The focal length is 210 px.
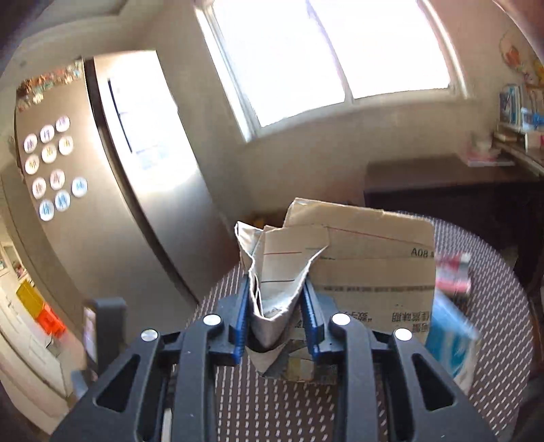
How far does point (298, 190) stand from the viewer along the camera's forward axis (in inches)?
54.89

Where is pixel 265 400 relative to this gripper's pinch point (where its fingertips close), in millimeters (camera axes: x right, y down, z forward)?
(-12, 159, 49)

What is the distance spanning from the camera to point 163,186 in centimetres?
94.4

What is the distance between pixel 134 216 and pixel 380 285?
1.00 metres

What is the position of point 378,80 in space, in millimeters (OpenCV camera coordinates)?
(604, -854, 878)

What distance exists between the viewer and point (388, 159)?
1004mm

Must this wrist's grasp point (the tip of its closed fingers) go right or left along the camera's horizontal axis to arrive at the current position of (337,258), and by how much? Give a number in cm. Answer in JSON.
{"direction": "right", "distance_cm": 3.5}

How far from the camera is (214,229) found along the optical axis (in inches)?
48.74

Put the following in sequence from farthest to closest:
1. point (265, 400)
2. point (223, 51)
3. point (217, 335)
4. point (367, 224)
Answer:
1. point (223, 51)
2. point (265, 400)
3. point (367, 224)
4. point (217, 335)

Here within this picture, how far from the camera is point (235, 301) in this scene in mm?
91

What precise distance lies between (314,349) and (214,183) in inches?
69.28

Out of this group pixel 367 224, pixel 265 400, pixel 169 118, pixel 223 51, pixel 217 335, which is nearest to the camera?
pixel 217 335

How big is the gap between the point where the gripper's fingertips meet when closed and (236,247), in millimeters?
1309

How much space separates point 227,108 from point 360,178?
100.7cm

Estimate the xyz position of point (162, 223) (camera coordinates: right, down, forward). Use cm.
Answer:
(-55.5, -2.0, 93.1)

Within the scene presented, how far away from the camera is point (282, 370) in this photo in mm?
94

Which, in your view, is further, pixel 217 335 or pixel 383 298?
pixel 383 298

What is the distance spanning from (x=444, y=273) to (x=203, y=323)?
1.070 ft

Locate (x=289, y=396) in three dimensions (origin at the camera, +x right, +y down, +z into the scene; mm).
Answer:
(16, 187, 175)

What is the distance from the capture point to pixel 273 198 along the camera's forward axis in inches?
60.06

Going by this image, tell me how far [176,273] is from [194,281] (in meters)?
0.12

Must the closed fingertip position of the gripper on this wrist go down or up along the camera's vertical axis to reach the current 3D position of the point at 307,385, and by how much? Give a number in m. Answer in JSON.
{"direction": "down", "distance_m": 0.139}

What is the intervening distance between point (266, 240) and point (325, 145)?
116.4cm

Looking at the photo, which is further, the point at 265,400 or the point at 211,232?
the point at 211,232

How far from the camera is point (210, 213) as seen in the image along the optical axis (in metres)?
1.22

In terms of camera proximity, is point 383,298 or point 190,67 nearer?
point 383,298

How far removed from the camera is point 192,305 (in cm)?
105.5
